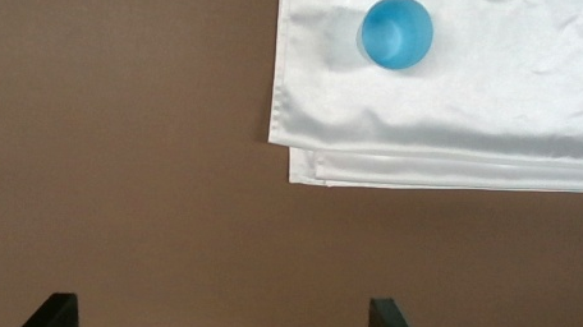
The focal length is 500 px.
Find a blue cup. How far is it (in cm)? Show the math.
Pixel: (398, 28)
Endpoints: (362, 32), (432, 32)
Apparent size = 432 - 362 = 70 px
Physical size: about 7.7 cm
Distance from the camera = focal length * physical size / apparent size = 500 * 7.7 / 70 = 55.0 cm
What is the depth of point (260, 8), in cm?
59.0
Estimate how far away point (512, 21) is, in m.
0.583
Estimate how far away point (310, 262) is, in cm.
62.4
